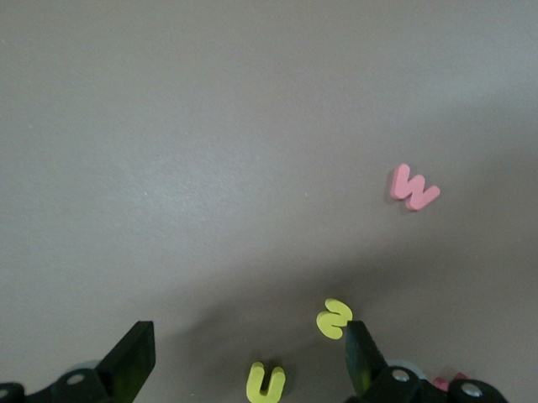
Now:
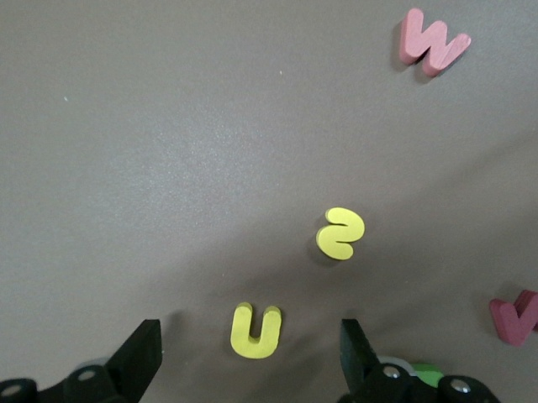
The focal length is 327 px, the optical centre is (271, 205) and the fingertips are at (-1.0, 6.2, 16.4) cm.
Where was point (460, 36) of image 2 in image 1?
[433, 187]
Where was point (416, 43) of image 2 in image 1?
[403, 188]
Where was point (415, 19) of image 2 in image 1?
[404, 171]
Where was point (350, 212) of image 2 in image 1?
[343, 305]
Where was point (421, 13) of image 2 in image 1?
[408, 167]
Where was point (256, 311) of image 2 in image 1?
[266, 369]
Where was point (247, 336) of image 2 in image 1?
[259, 389]
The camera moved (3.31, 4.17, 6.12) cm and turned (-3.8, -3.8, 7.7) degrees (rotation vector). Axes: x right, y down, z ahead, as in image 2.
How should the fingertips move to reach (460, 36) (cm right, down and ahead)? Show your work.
In image 1: (433, 187)
Lens distortion: small
With the camera's turn undone = (433, 187) rotated by (3.8, 3.8, -7.7) degrees = (457, 140)
Shift in y = 140 − 36 = 104 px
Pixels from centre = 140 − 205 = -65 px
Depth = (focal length × move down − pixels from centre × move ahead) ÷ shift = (327 × 4.17 − (-65) × 6.12) ÷ 104 = (1363.59 − (-397.8)) ÷ 104 = 1761.39 ÷ 104 = 16.9 cm
Right of the camera ≈ 9.9 cm
Down from the camera ≈ -8.9 cm
From the fingertips = (right, down, depth) − fingertips = (9.9, -8.9, 16.9) − (-1.0, 6.2, 16.4) = (10.9, -15.1, 0.5) cm
Between the fingers? no
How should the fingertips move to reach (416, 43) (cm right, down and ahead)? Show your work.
In image 1: (403, 188)
Lens distortion: small
With the camera's turn undone = (403, 188) rotated by (3.8, 3.8, -7.7) degrees = (425, 146)
Shift in y = 146 − 43 = 103 px
Pixels from centre = 146 − 205 = -59 px
Depth = (focal length × move down − pixels from centre × move ahead) ÷ shift = (327 × 4.17 − (-59) × 6.12) ÷ 103 = (1363.59 − (-361.08)) ÷ 103 = 1724.67 ÷ 103 = 16.7 cm
Right of the camera ≈ 7.5 cm
Down from the camera ≈ -8.4 cm
From the fingertips = (right, down, depth) − fingertips = (7.5, -8.4, 16.7) − (-1.0, 6.2, 16.4) = (8.5, -14.6, 0.3) cm
Between the fingers? no
